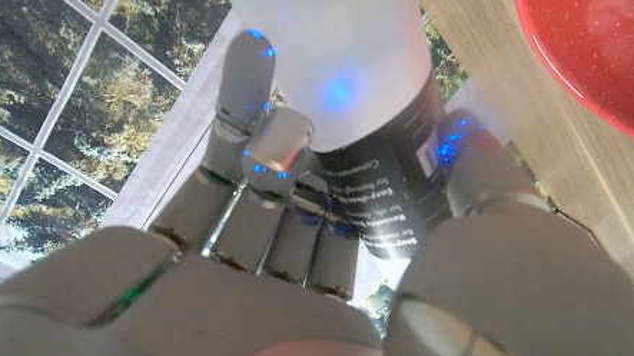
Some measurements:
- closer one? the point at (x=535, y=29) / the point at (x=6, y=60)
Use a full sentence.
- Looking at the point at (x=535, y=29) and the point at (x=6, y=60), the camera sits closer to the point at (x=535, y=29).
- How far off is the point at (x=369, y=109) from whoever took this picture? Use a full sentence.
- The camera is separated from the point at (x=369, y=109) by 100 mm.
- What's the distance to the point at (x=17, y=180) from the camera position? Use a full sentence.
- Along the camera's viewing axis, the point at (x=17, y=180) is 455 mm out.
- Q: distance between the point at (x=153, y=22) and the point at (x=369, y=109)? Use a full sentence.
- The distance of the point at (x=153, y=22) from the point at (x=369, y=109) is about 420 mm.
